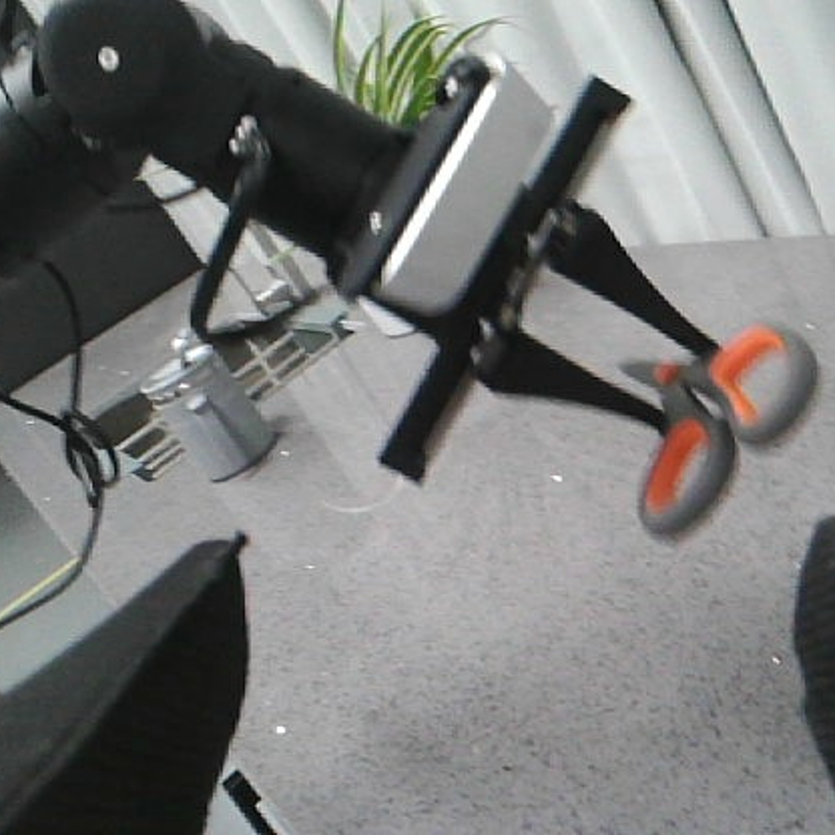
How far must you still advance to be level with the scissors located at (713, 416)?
approx. 20.6 cm

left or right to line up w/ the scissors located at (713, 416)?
right

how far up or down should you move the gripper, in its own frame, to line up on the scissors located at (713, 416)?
down by 7.4 cm

